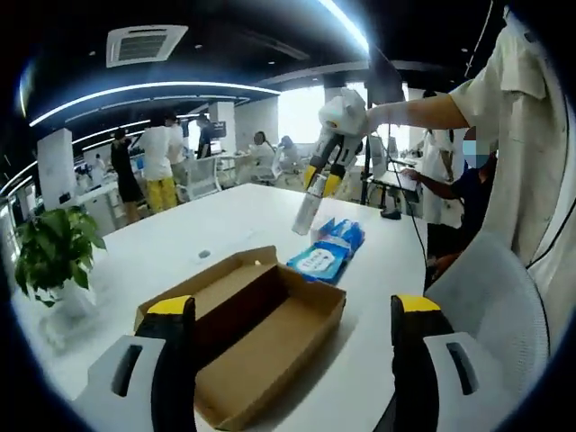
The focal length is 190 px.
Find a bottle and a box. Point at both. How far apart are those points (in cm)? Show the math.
Bottle: at (310, 204), depth: about 35.8 cm
Box: at (268, 319), depth: about 34.0 cm
Gap across the image: about 24.3 cm
Depth gap = 35.8 - 34.0 = 1.8 cm
Distance = sqrt(gap across the image^2 + depth gap^2) = sqrt(24.3^2 + 1.8^2) = 24.4 cm
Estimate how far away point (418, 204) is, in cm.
203.0
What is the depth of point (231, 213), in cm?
85.0
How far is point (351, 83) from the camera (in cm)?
411.0
